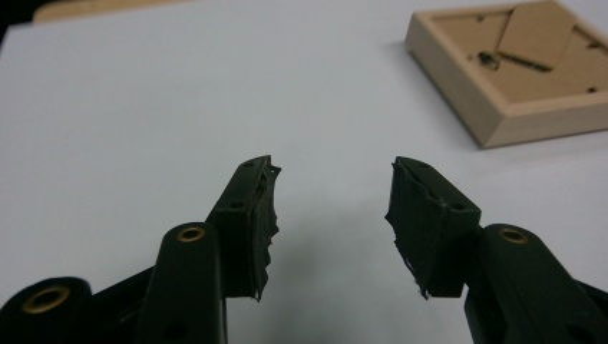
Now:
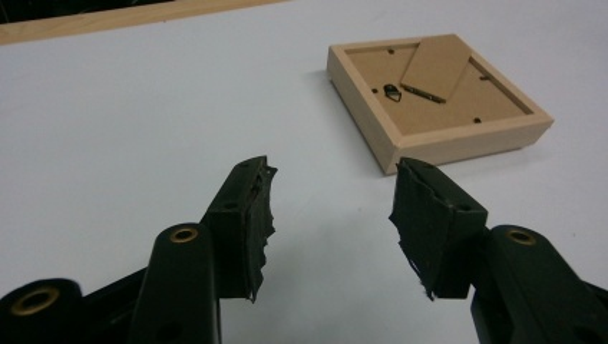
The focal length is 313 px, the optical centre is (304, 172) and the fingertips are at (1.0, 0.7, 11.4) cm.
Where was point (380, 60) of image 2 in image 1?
[471, 28]
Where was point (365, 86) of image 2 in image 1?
[458, 53]
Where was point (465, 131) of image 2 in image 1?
[580, 100]
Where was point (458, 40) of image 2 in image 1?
[557, 7]
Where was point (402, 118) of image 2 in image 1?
[504, 86]
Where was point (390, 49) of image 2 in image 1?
[480, 16]
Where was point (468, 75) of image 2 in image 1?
[573, 43]
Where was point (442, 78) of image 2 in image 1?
[545, 45]
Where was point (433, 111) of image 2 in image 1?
[539, 79]
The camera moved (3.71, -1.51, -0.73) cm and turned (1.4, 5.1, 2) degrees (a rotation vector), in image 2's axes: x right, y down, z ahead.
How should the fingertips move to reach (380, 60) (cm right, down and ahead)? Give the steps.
Same point in image 1: (471, 28)
Lens distortion: small
Without the rotation = (471, 28) rotated by (-1.4, -5.1, -2) degrees = (431, 38)
Disparity in x = 431 − 380 = 51 px
Pixels from centre = 431 − 304 = 127 px
Depth = (focal length × move right − pixels from centre × move ahead) ÷ disparity = (313 × 3.71 − 127 × (-0.73)) ÷ 51 = (1161.23 − (-92.71)) ÷ 51 = 1253.94 ÷ 51 = 24.6 cm
Right of the camera = (x − centre x) × depth ÷ focal length = (380 − 304) × 24.6 ÷ 313 = 6.0 cm
Down from the camera = (y − centre y) × depth ÷ focal length = (60 − 172) × 24.6 ÷ 313 = -8.8 cm
Offset = (right, down, depth) − fingertips = (6.0, -8.8, 24.6) − (1.0, 0.7, 11.4) = (5.0, -9.5, 13.2) cm
Would the fingertips close on that exact spot? no
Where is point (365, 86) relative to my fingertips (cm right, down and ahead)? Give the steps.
Same point in image 1: (458, 53)
Lens distortion: small
Without the rotation = (458, 53) rotated by (-1.4, -5.1, -2) degrees = (420, 61)
Disparity in x = 420 − 365 = 55 px
Pixels from centre = 420 − 304 = 116 px
Depth = (focal length × move right − pixels from centre × move ahead) ÷ disparity = (313 × 3.71 − 116 × (-0.73)) ÷ 55 = (1161.23 − (-84.68)) ÷ 55 = 1245.91 ÷ 55 = 22.7 cm
Right of the camera = (x − centre x) × depth ÷ focal length = (365 − 304) × 22.7 ÷ 313 = 4.4 cm
Down from the camera = (y − centre y) × depth ÷ focal length = (86 − 172) × 22.7 ÷ 313 = -6.2 cm
Offset = (right, down, depth) − fingertips = (4.4, -6.2, 22.7) − (1.0, 0.7, 11.4) = (3.4, -6.9, 11.3) cm
Would the fingertips close on that exact spot? no
